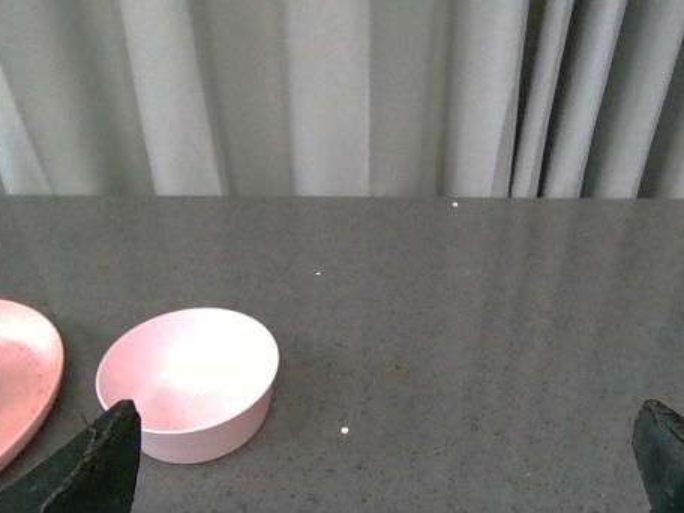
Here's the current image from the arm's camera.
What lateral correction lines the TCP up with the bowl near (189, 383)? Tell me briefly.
About 11.9 centimeters left, I think.
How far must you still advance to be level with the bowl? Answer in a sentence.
The bowl is 26.9 centimeters ahead.
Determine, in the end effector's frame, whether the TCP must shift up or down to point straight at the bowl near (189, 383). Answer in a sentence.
It's down in the gripper's frame.
